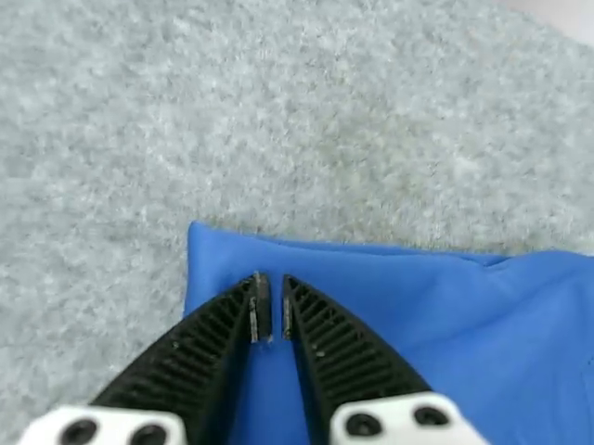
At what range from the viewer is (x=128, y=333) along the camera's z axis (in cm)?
13.1

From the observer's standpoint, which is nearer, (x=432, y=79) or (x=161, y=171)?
(x=161, y=171)

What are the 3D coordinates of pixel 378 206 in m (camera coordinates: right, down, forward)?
(0.038, -0.005, 0.174)

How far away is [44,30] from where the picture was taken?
0.474 feet

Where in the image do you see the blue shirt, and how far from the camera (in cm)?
[417, 314], 14.4 cm

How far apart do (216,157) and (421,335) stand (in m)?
0.096

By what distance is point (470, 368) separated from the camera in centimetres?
14.4

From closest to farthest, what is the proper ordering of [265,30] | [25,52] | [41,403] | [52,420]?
[52,420] < [41,403] < [25,52] < [265,30]

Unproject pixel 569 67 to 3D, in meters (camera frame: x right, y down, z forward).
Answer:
(0.159, -0.084, 0.236)

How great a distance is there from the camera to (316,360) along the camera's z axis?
9.3 centimetres

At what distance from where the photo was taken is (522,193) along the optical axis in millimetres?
199

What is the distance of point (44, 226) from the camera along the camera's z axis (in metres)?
0.130

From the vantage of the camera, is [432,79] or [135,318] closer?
[135,318]

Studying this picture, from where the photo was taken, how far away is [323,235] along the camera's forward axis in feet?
0.540

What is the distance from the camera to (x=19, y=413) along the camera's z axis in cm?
11.6

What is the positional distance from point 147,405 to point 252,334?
4.2 centimetres

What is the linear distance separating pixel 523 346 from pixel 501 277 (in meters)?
0.025

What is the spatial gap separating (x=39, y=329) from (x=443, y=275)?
5.08 inches
